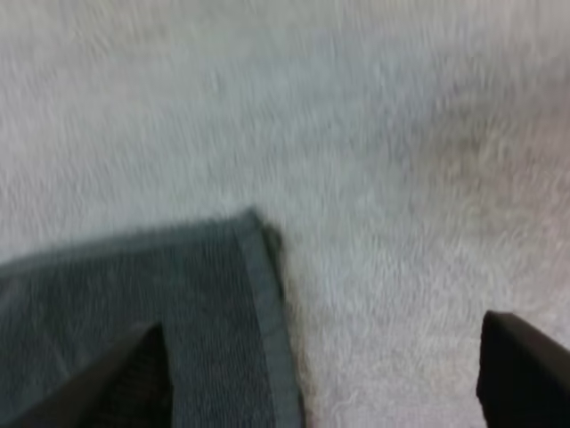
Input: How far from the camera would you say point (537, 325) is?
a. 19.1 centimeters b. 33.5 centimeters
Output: a.
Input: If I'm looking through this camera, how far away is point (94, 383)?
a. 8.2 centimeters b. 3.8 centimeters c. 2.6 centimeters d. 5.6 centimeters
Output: a.
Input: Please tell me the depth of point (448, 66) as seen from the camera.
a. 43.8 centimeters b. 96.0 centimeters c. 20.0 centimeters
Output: c.
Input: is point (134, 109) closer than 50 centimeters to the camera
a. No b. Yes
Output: b.
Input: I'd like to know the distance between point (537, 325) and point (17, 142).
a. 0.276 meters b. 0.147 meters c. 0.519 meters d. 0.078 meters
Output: a.
